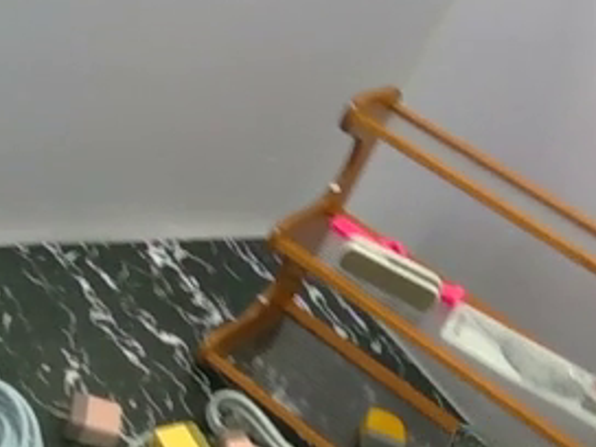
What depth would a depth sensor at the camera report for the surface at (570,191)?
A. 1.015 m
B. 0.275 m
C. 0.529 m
A
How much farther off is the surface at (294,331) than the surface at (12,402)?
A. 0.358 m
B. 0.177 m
A
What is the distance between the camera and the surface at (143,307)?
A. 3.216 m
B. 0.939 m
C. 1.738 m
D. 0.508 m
B
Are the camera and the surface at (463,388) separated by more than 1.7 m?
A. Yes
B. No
B
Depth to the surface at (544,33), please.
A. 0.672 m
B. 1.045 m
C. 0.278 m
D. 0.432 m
B
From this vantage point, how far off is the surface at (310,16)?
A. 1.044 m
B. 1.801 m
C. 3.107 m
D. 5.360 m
A
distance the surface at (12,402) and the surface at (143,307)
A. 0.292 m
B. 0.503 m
A
